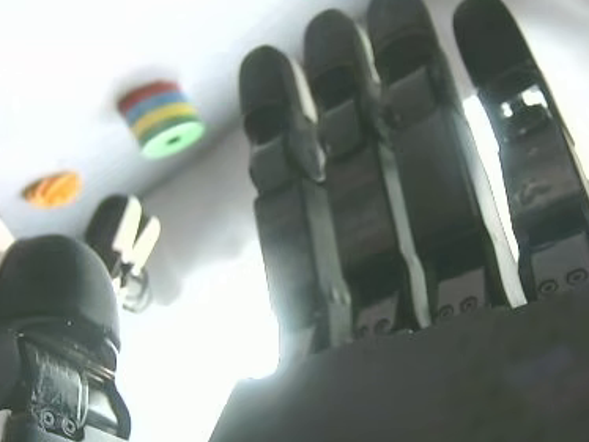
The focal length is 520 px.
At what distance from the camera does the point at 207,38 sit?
0.333 metres

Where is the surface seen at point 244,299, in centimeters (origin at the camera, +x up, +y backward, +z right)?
(-7.8, -51.9, -4.8)

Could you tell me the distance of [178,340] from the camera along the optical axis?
543 mm

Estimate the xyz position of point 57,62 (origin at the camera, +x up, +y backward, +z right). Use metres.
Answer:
(0.080, -0.286, -0.119)

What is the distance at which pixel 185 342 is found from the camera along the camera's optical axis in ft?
1.777

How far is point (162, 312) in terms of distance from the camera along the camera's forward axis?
0.547 meters

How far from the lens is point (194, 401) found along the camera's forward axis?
54.1 centimetres

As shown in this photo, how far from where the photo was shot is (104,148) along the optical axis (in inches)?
16.08

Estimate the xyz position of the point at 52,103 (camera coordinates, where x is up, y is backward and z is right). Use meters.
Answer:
(0.066, -0.320, -0.136)

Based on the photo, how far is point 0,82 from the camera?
0.915 ft

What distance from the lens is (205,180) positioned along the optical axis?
53.1 cm

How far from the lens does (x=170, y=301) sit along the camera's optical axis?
21.40 inches
